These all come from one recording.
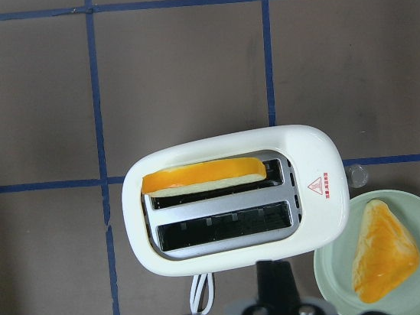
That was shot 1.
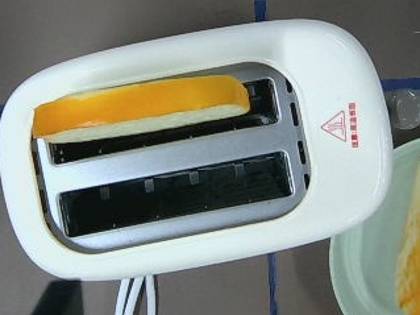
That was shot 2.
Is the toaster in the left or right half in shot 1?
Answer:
right
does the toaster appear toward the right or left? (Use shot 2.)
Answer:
right
